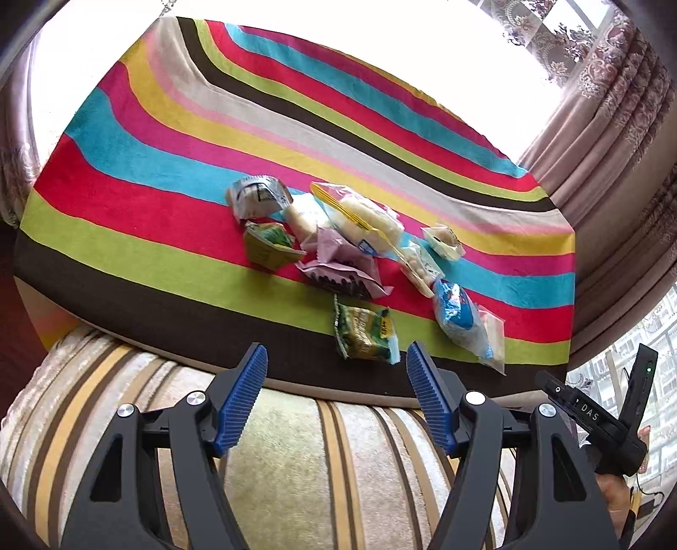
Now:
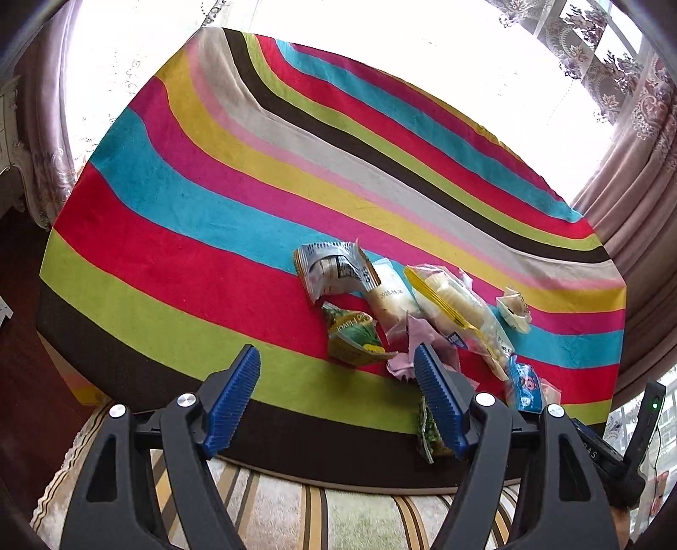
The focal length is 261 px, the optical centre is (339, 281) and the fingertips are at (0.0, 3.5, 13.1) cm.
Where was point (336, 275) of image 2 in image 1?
[257, 198]
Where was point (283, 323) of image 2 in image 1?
[213, 240]
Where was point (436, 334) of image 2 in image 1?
[345, 241]
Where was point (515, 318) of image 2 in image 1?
[443, 247]
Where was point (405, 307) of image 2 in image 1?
[317, 222]
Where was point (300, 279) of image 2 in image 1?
[230, 208]
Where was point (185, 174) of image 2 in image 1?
[141, 139]
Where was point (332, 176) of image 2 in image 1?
[267, 134]
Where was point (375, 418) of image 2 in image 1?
[292, 317]
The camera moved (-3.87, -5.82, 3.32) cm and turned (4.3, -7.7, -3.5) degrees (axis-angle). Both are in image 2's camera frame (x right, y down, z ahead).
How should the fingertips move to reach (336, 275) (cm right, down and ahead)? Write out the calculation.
In image 1: (257, 198)
Lens distortion: too large to triangulate
Depth by eye ≈ 20.6 cm
Right of the camera = (x − centre x) × depth / focal length = (336 − 339) × 20.6 / 261 = -0.2 cm
Down from the camera = (y − centre y) × depth / focal length = (275 − 281) × 20.6 / 261 = -0.5 cm
From the fingertips = (right, down, depth) − fingertips = (-0.2, -0.5, 20.6) − (0.0, 3.5, 13.1) = (-0.2, -4.0, 7.5) cm
Between the fingers? no
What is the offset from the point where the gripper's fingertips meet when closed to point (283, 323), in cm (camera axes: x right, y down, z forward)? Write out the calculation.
In image 1: (213, 240)
Lens distortion: too large to triangulate
Depth by eye ≈ 19.3 cm
Right of the camera ≈ -4.3 cm
Down from the camera ≈ 3.2 cm
From the fingertips = (right, down, depth) − fingertips = (-4.3, 3.2, 19.3) − (0.0, 3.5, 13.1) = (-4.3, -0.3, 6.2) cm
Between the fingers? no
